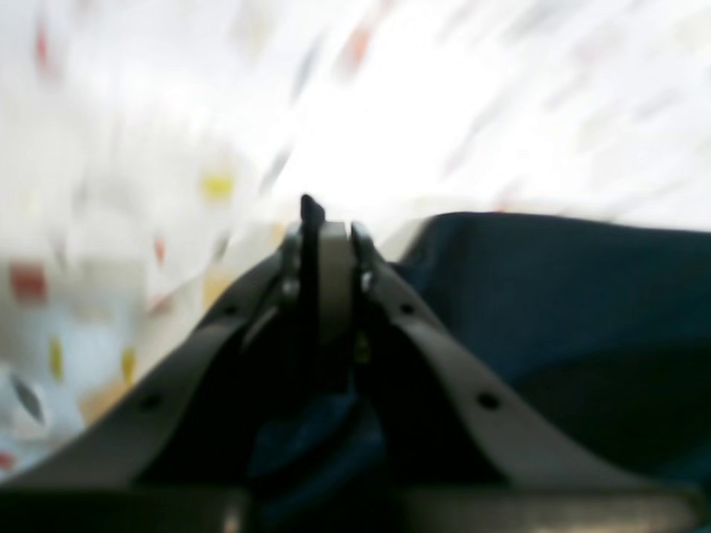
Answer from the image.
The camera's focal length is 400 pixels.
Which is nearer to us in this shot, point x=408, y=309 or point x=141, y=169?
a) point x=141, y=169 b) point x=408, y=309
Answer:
b) point x=408, y=309
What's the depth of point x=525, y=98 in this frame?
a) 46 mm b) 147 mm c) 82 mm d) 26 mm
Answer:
b) 147 mm
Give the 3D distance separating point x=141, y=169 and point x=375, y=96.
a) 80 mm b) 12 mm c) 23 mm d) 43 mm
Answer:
a) 80 mm
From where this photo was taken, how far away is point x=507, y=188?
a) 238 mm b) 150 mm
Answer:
b) 150 mm
